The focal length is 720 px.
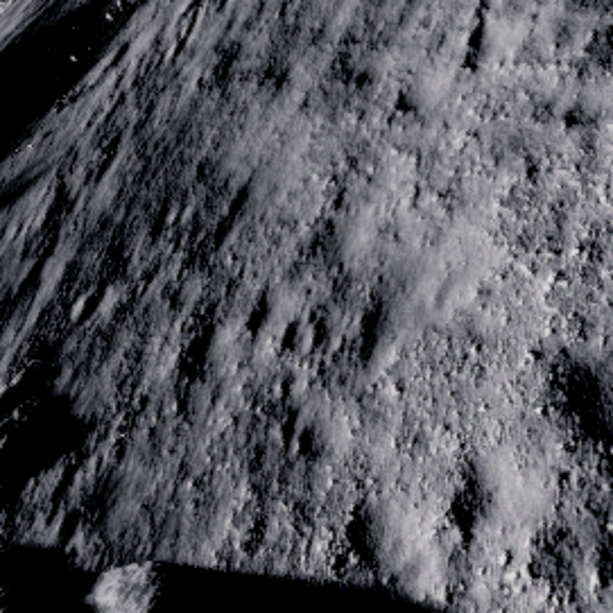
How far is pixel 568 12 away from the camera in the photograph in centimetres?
829

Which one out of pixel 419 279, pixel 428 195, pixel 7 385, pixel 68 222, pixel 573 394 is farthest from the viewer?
pixel 68 222

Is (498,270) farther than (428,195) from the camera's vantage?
No

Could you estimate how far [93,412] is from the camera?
10001 millimetres

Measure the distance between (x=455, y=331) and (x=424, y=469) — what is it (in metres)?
1.37

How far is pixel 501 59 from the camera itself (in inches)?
340

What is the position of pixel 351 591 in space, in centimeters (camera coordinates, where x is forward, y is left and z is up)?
(574, -37, -235)

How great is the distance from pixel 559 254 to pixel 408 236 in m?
1.94

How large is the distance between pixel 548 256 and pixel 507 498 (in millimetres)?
2271

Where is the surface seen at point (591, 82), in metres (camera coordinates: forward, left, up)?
(7.37, -2.83, 2.18)

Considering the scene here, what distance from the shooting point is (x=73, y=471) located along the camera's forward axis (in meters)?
9.43

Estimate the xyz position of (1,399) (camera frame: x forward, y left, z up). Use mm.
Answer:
(11767, 4967, -1556)

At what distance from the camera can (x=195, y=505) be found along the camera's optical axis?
7.56 metres

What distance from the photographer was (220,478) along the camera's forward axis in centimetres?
758

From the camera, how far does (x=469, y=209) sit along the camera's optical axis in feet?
24.6

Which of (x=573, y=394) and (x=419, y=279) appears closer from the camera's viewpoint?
(x=573, y=394)

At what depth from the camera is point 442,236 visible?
297 inches

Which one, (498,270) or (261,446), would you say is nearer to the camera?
(498,270)

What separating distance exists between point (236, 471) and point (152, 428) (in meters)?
1.85

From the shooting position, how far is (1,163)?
21123 mm

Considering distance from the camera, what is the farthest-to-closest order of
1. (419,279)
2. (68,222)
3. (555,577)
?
(68,222)
(419,279)
(555,577)

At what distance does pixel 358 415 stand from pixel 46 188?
42.3 feet

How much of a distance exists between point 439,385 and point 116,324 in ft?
20.6
